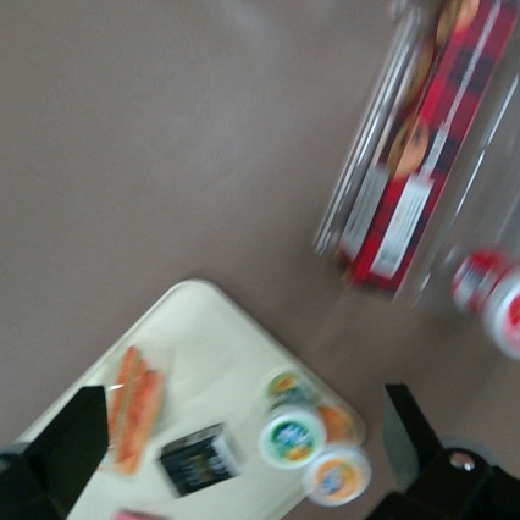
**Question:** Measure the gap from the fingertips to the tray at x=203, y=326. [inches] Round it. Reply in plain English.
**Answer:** The tray at x=203, y=326 is located 13in from the end effector's fingertips.

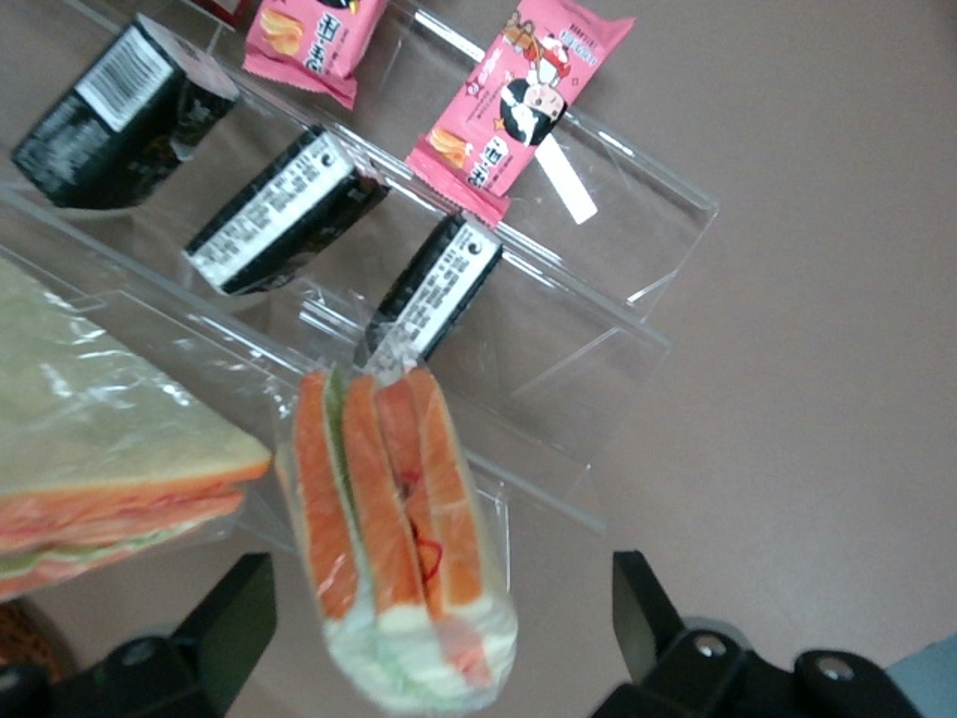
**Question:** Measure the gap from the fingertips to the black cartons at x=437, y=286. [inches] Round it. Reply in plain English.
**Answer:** The black cartons at x=437, y=286 is located 4in from the end effector's fingertips.

